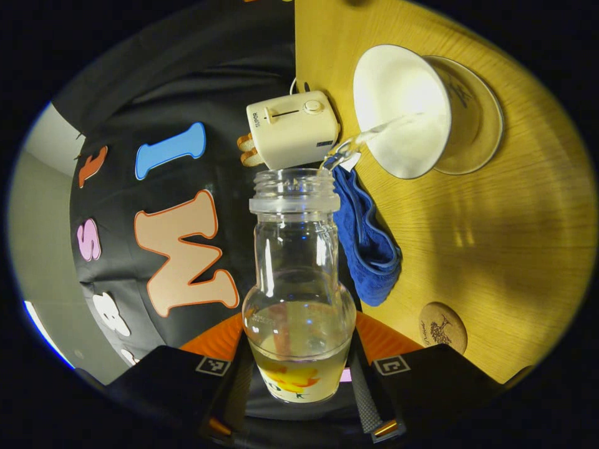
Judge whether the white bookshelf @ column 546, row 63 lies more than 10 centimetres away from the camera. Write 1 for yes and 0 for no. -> White bookshelf not visible.
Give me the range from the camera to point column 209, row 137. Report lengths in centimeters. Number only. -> 57.5
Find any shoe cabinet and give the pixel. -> No shoe cabinet in view.
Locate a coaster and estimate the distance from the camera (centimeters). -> column 443, row 327, 16.7 centimetres
